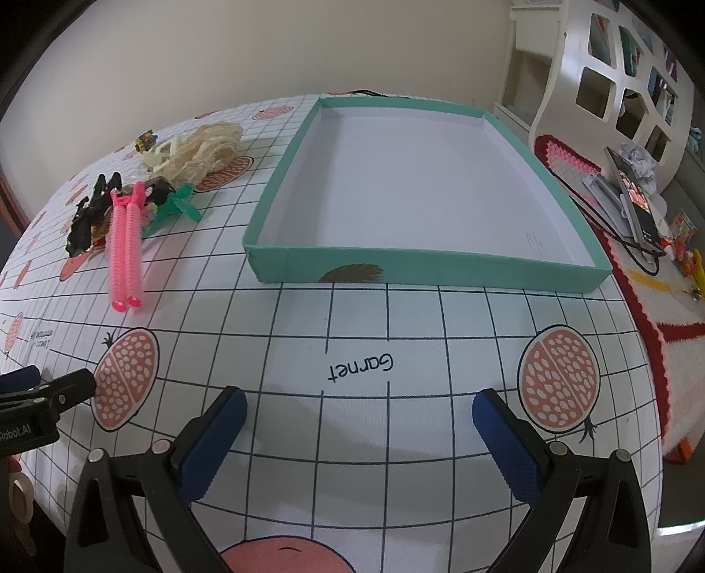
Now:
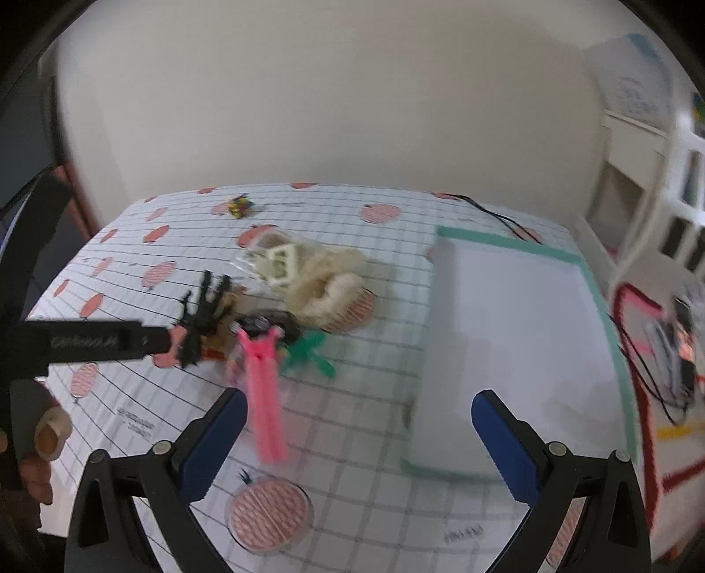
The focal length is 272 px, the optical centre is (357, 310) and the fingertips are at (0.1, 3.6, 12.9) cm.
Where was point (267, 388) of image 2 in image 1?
[126, 231]
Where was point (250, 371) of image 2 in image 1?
[114, 220]
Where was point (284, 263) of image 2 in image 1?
[168, 152]
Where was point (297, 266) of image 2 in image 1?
[177, 147]
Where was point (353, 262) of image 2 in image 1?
[226, 130]
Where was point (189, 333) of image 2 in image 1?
[78, 219]
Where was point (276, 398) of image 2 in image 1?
[135, 240]
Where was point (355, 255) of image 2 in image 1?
[230, 126]
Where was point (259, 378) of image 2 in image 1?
[120, 224]
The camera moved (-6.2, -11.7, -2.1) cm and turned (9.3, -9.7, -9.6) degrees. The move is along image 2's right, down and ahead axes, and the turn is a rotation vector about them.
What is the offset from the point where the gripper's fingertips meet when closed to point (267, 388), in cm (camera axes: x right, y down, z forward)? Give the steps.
Same point in image 1: (126, 231)
Lens distortion: too large to triangulate
Estimated depth ≈ 19.0 cm
Right of the camera ≈ -6.8 cm
Down from the camera ≈ 5.8 cm
From the fingertips = (right, down, depth) − fingertips = (-6.8, 5.8, 19.0) − (0.1, 3.6, 12.9) = (-6.9, 2.2, 6.1) cm
Would the fingertips close on that exact spot? no
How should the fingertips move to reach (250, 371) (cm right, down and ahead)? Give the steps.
Same point in image 1: (114, 220)
Lens distortion: too large to triangulate
Estimated depth ≈ 19.3 cm
Right of the camera ≈ -8.1 cm
Down from the camera ≈ 4.7 cm
From the fingertips = (right, down, depth) − fingertips = (-8.1, 4.7, 19.3) − (0.1, 3.6, 12.9) = (-8.2, 1.1, 6.4) cm
Would the fingertips close on that exact spot? no
